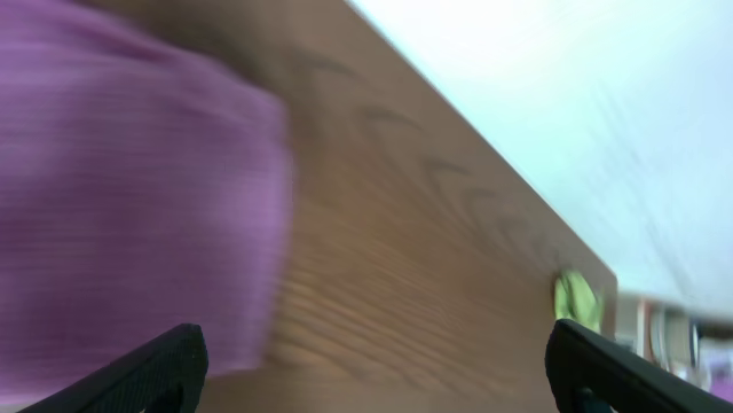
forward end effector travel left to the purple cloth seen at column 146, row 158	0.153 m
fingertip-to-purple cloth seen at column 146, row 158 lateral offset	0.141 m to the left
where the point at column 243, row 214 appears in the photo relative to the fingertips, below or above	above
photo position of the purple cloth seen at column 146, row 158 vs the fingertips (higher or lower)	higher
